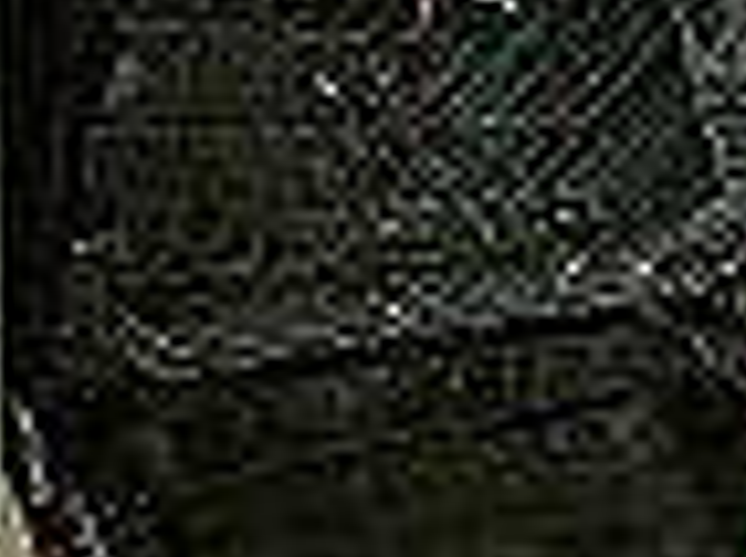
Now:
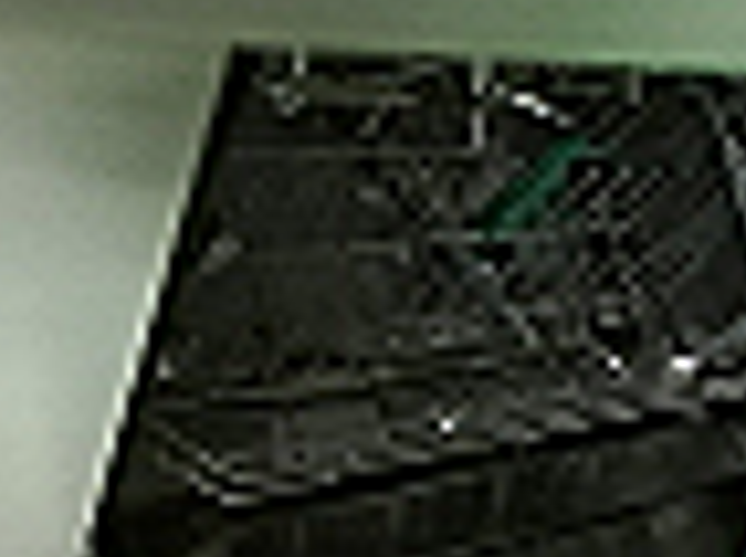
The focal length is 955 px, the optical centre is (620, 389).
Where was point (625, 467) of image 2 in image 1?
[579, 361]
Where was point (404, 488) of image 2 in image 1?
[354, 374]
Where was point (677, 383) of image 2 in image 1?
[632, 278]
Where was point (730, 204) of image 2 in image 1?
[687, 98]
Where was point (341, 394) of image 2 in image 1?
[289, 278]
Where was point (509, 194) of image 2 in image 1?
[458, 80]
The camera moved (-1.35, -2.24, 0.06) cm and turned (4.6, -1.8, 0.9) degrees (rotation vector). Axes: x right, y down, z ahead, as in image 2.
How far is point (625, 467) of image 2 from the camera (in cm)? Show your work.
Match in image 1: (579, 361)
Lens distortion: small
Without the rotation = (579, 361) rotated by (-4.6, 1.8, -0.9) degrees = (609, 438)
Disparity in y = 438 - 467 = -29 px
Pixels from centre = 438 - 389 = 49 px
Depth = (focal length * move down - pixels from centre * move ahead) / disparity = (955 * (-2.24) - 49 * 0.06) / (-29) = (-2139.2 - 2.94) / (-29) = -2142.14 / (-29) = 73.9 cm
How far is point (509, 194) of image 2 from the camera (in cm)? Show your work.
Match in image 1: (458, 80)
Lens distortion: small
Without the rotation = (458, 80) rotated by (-4.6, 1.8, -0.9) degrees = (488, 166)
Disparity in y = 166 - 194 = -28 px
Pixels from centre = 166 - 389 = -223 px
Depth = (focal length * move down - pixels from centre * move ahead) / disparity = (955 * (-2.24) - (-223) * 0.06) / (-28) = (-2139.2 - (-13.38)) / (-28) = -2125.82 / (-28) = 75.9 cm
